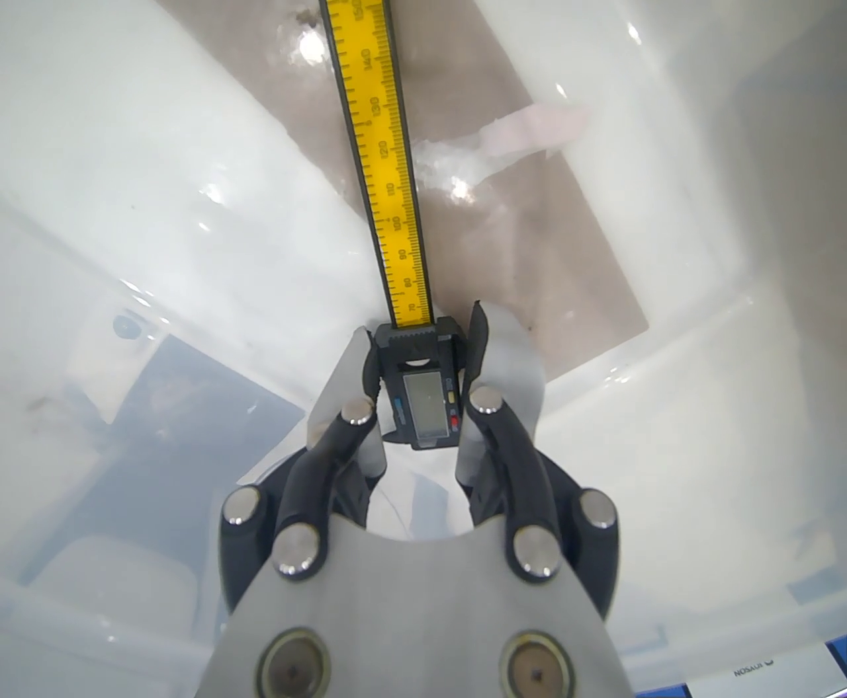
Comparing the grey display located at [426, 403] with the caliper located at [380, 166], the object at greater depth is the grey display.
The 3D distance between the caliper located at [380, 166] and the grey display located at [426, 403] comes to 8 centimetres.
